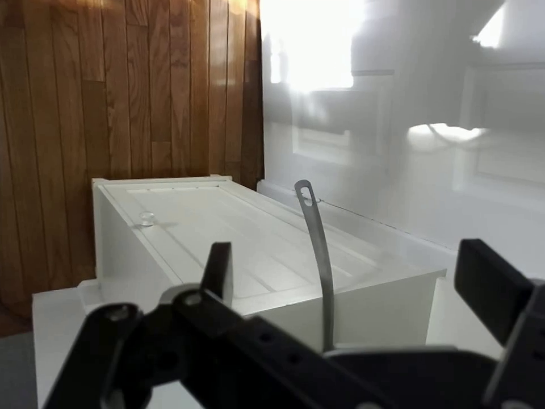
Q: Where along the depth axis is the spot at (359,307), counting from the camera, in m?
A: 0.537
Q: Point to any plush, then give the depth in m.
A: Not visible.
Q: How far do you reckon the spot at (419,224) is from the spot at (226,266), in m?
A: 0.763
